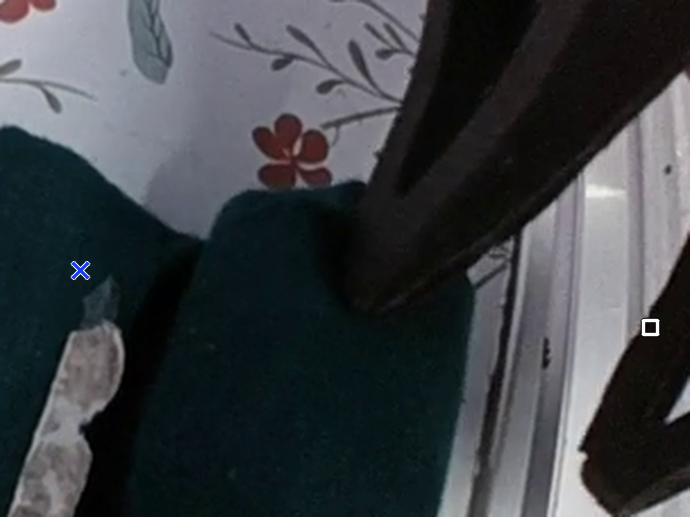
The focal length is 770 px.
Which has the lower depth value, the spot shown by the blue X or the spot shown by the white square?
the spot shown by the blue X
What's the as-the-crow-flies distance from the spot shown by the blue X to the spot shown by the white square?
10.0 centimetres
